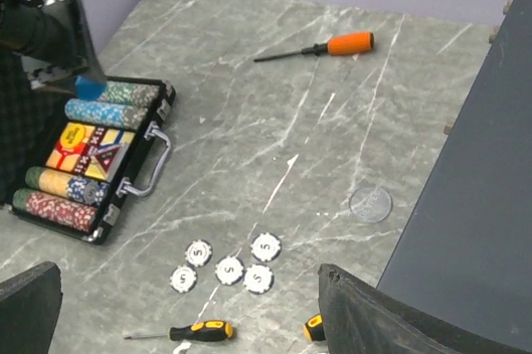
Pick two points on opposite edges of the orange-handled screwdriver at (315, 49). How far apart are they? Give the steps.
Physical span ≈ 18.7 cm
Edge pixels: (253, 60), (373, 40)
Span in pixels = √((373 − 253)² + (60 − 40)²) = 122 px
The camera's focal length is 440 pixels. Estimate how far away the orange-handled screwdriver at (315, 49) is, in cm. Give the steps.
Distance from the camera = focal length × physical span / span in pixels = 440 × 18.7 / 122 = 67.4 cm
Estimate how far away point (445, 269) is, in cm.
19.8
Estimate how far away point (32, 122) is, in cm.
77.4
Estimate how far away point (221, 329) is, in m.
0.529
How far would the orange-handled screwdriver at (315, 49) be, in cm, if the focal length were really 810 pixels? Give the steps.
Distance from the camera = focal length × physical span / span in pixels = 810 × 18.7 / 122 = 124.2 cm
